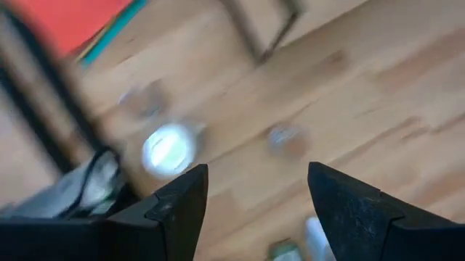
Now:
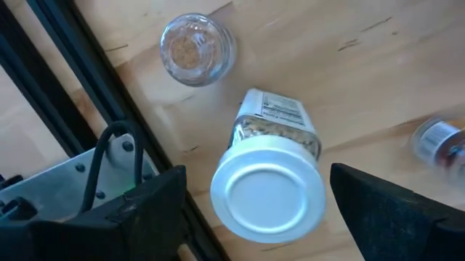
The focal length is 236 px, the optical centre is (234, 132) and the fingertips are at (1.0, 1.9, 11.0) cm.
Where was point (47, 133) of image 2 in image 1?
[38, 167]
